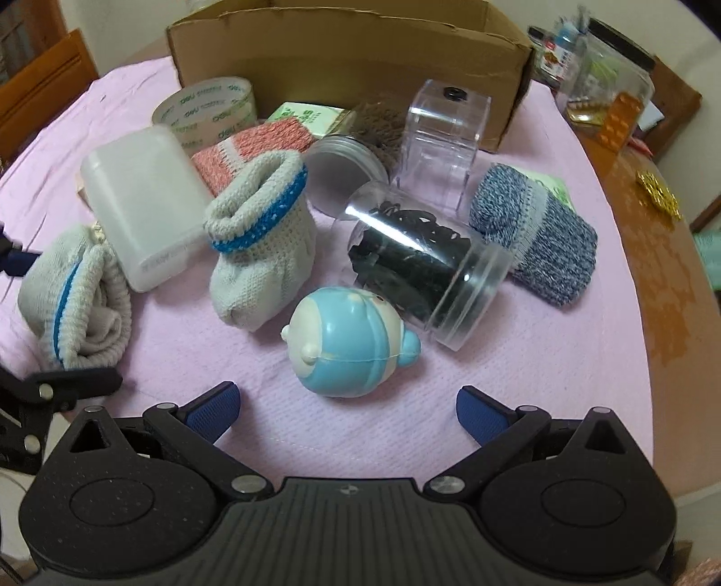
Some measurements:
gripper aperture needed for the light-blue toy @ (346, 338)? 4.7 centimeters
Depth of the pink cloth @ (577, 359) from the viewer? 15.9 centimeters
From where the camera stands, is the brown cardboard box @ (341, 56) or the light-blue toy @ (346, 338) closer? The light-blue toy
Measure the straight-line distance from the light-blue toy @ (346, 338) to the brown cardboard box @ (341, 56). 21.3 centimeters
